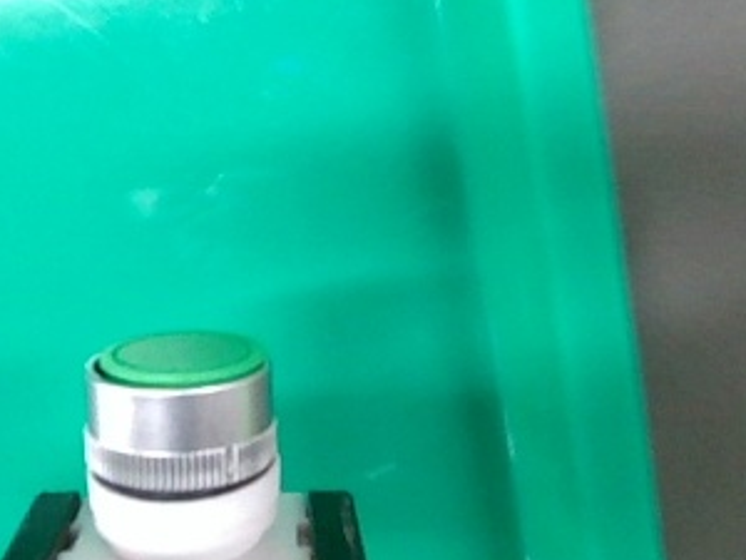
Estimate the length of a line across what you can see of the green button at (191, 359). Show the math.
Physical size ≈ 2.4 cm
Edge pixels: (98, 359), (264, 359)
Apparent size = 264 − 98 = 166 px
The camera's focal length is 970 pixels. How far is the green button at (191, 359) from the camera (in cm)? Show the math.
Distance = focal length × physical size / apparent size = 970 × 2.4 / 166 = 14.0 cm
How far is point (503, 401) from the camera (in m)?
0.215
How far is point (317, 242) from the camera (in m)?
0.215
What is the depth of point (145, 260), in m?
0.219
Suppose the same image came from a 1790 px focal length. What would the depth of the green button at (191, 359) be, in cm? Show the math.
Distance = focal length × physical size / apparent size = 1790 × 2.4 / 166 = 25.9 cm
